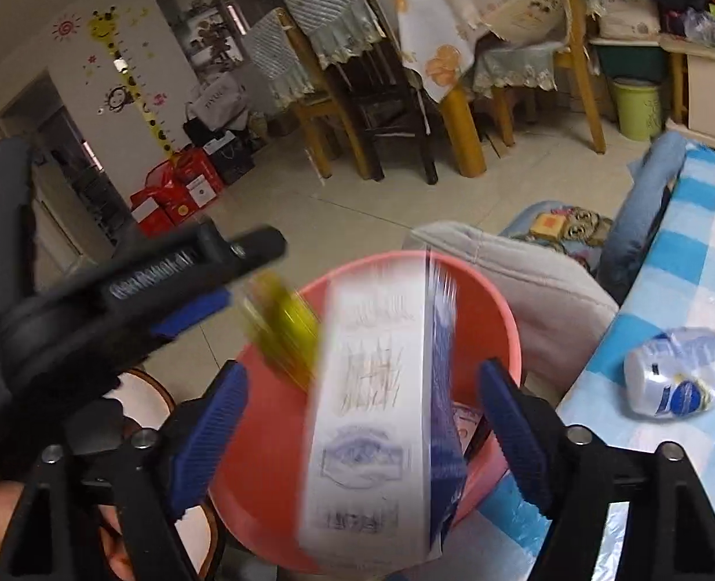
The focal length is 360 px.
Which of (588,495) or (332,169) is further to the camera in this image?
(332,169)

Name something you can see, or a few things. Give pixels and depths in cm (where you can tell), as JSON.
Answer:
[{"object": "wrapper", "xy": [283, 334]}, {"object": "grey cushion", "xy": [538, 282], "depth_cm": 25.6}, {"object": "basin", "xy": [503, 329], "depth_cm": 18.1}, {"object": "crushed plastic bottle", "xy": [682, 371]}]

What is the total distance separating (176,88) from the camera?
8.056ft

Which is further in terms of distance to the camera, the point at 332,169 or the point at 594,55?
the point at 332,169

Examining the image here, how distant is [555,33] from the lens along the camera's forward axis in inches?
34.27

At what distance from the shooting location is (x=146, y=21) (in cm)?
201.9

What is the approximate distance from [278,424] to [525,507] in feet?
0.636

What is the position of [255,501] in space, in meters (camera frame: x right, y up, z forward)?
(-0.067, -0.138, 0.196)

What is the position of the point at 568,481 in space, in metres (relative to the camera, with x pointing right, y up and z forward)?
(0.047, -0.044, 0.062)

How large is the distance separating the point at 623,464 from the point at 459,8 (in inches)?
47.15

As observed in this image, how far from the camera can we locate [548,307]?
9.94 inches

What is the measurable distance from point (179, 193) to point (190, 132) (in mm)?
622

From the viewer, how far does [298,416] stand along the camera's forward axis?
11.31 inches

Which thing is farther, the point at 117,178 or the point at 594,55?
the point at 117,178

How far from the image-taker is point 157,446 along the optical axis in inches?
2.80

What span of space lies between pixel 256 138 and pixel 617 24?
3.036 metres

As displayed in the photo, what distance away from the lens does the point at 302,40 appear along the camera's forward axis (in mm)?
1160

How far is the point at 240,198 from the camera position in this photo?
7.694ft
